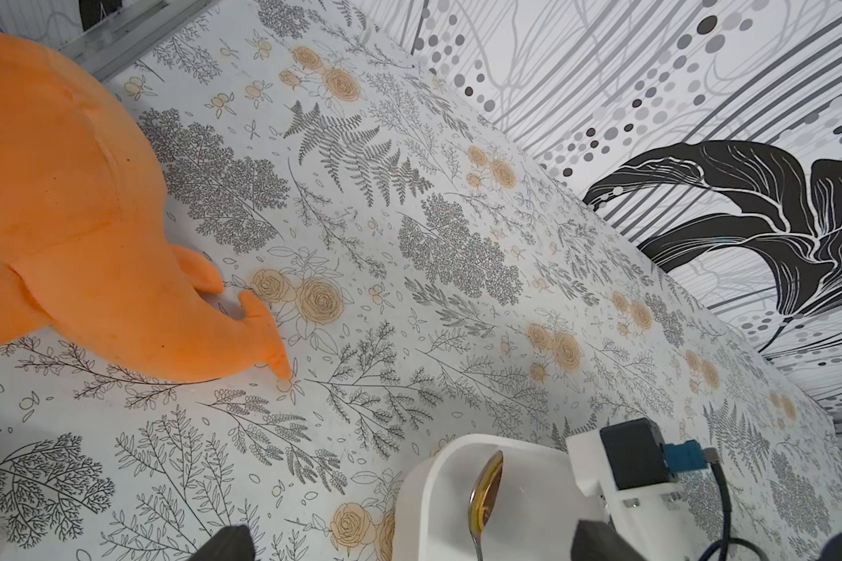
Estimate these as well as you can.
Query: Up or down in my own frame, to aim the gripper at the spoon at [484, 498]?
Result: down
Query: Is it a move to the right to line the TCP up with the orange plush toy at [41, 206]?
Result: no
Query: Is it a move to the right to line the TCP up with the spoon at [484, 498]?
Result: yes
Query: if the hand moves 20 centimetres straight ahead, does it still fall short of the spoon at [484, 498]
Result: no
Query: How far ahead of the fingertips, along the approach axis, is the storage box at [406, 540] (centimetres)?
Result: 10.5
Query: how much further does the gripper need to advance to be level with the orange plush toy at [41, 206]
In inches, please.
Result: 5.0
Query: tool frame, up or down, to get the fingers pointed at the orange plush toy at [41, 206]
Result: up
